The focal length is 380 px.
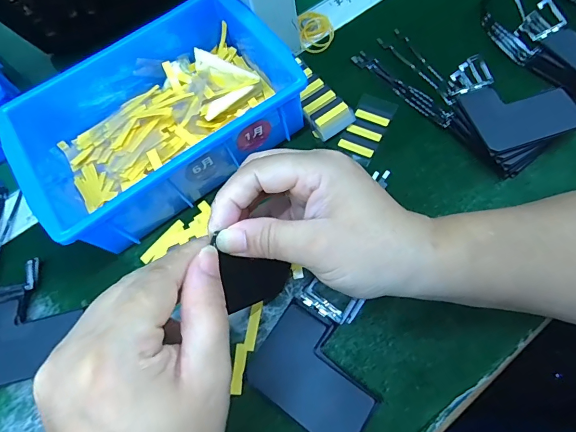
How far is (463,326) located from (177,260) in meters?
0.19

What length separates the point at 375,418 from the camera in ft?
0.78

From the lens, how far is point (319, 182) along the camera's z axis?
0.615ft

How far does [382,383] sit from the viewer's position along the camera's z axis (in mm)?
246

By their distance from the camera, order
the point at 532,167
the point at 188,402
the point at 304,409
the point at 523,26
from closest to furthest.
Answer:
the point at 188,402 → the point at 304,409 → the point at 532,167 → the point at 523,26

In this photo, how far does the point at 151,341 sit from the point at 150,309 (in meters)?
0.01

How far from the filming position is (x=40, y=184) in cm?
27.0

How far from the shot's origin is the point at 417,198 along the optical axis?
0.29 meters

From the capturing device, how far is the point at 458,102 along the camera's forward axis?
0.28m

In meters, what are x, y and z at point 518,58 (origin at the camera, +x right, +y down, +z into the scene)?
(0.205, -0.140, 0.316)

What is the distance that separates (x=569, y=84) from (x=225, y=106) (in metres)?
0.28

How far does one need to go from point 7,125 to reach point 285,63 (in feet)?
0.68

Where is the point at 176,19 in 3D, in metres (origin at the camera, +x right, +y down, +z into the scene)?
(-0.093, -0.165, 0.317)

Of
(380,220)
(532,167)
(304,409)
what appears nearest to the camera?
(380,220)

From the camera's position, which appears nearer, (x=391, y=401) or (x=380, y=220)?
(x=380, y=220)

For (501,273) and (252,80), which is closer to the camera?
(501,273)

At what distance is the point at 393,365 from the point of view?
24.9cm

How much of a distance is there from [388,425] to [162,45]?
1.079ft

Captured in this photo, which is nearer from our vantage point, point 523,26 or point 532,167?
point 532,167

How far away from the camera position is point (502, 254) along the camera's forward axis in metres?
0.19

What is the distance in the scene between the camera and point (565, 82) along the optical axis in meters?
0.29

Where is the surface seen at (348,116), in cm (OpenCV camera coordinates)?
(5.2, -8.5, 31.6)

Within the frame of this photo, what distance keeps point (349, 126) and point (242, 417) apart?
0.740 ft
